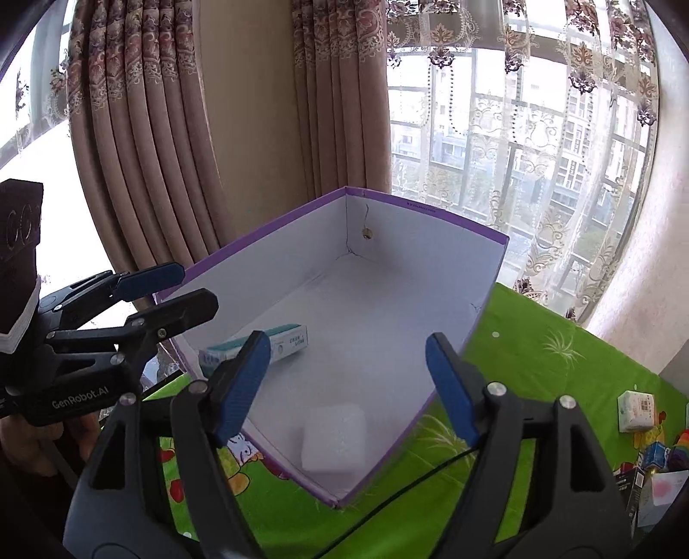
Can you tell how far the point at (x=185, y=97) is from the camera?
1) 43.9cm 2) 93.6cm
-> 1
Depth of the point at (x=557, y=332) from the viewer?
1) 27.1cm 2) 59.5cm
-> 1
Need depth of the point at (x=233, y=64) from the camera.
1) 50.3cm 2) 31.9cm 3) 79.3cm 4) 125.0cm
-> 1
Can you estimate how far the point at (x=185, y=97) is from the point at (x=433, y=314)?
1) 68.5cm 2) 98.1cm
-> 1
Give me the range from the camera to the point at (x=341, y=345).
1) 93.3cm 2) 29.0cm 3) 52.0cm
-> 2
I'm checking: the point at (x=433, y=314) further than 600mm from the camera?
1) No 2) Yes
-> 1
